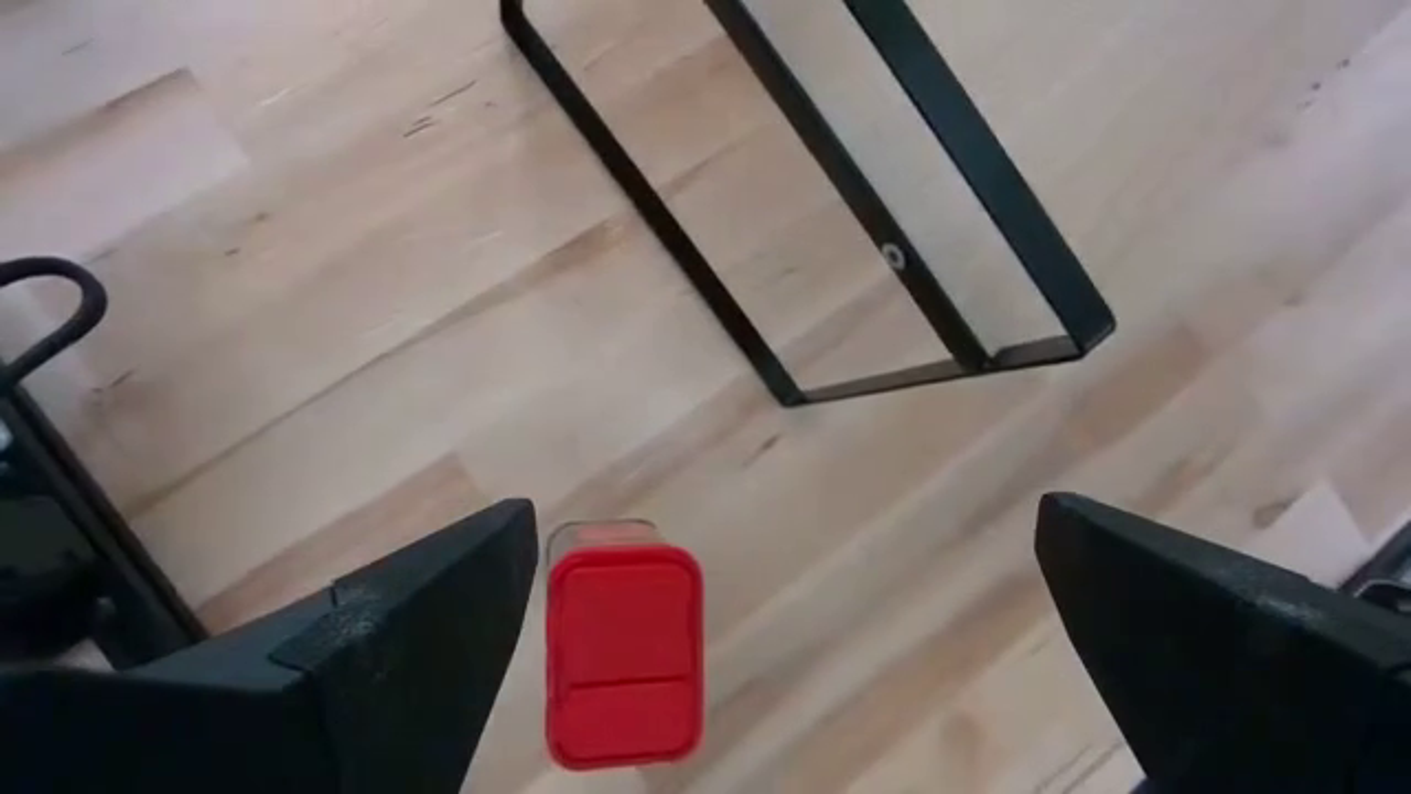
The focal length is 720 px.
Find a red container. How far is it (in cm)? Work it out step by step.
Pixel: (625, 658)
Edges: (545, 645), (702, 645)
Size in pixels = 702 - 545 = 157 px
Real size ≈ 4.7 cm
Distance = focal length × real size / size in pixels = 720 × 4.7 / 157 = 21.6 cm
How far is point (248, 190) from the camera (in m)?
0.27
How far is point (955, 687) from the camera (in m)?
0.33
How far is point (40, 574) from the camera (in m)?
0.21
